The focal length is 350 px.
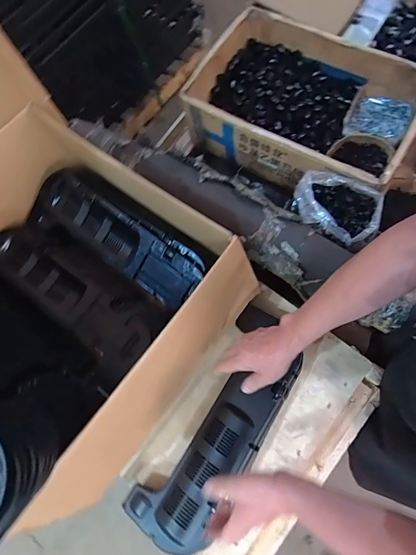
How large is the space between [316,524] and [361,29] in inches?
47.87

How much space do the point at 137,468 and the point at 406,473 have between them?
535 mm

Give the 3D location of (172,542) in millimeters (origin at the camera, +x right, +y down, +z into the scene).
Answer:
(-63, 484, 673)

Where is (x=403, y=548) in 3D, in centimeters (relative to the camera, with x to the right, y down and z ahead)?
(22.5, 31.0, 41.0)

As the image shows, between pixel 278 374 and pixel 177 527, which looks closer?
pixel 278 374

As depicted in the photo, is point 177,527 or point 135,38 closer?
point 177,527

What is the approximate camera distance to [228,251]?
2.016 feet

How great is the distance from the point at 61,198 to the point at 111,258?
0.619 feet

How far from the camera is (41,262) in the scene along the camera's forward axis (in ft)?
2.743

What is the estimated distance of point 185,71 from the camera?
1803 millimetres

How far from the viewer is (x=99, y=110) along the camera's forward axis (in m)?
1.852

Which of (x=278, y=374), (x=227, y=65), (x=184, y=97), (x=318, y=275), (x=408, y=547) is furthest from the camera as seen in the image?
(x=227, y=65)

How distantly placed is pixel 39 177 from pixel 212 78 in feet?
1.748

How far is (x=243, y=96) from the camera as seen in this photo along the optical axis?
930 millimetres

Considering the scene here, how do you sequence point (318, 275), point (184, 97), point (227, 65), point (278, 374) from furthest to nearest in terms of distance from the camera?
point (227, 65) → point (184, 97) → point (318, 275) → point (278, 374)

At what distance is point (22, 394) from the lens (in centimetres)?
57.0

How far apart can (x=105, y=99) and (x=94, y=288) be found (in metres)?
1.418

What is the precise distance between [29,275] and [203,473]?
57.3 cm

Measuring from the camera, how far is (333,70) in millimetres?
895

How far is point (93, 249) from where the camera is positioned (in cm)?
83.7

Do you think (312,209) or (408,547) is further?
(312,209)

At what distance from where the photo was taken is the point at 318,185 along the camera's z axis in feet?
2.363

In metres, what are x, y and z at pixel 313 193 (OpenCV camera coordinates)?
(0.216, -0.172, 0.700)
